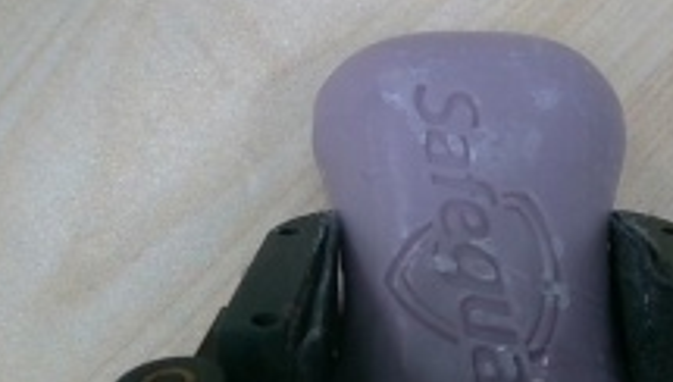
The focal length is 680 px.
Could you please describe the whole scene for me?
A purple bar of soap with raised or engraved lettering and a shield-like outline sits between the two dark jaws of a gripper. Behind it is a pale, light-brown surface with a streaky, wood-like grain.
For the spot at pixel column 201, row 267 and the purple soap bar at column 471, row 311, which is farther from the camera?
Comparing how far the spot at pixel column 201, row 267 and the purple soap bar at column 471, row 311 are from the camera, the farther is the spot at pixel column 201, row 267.
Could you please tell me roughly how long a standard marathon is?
About 42.2 kilometres
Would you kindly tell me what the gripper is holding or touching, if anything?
A purple soap bar
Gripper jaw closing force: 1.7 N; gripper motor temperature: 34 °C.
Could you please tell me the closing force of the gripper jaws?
The closing force of the gripper jaws is 1.7 N.
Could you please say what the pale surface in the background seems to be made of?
Wood or wood-effect laminate
